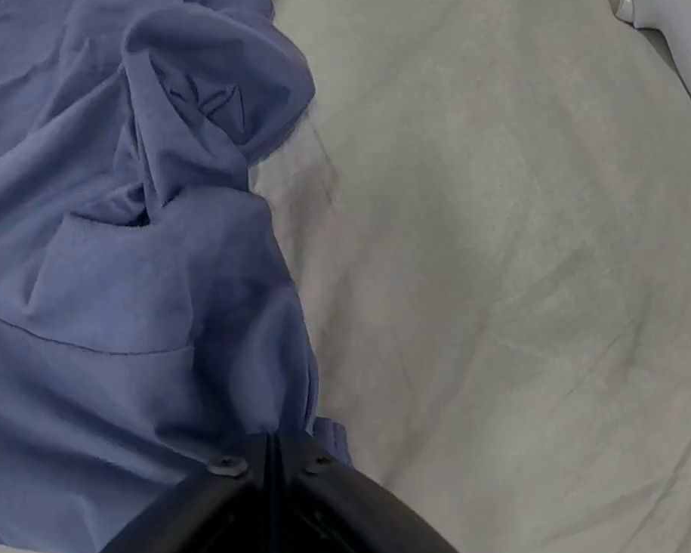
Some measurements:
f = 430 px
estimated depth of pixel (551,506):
13 cm.
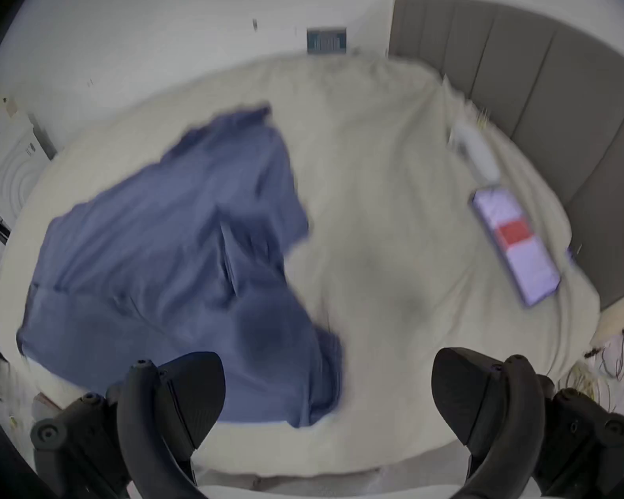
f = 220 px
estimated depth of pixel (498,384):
4 cm.
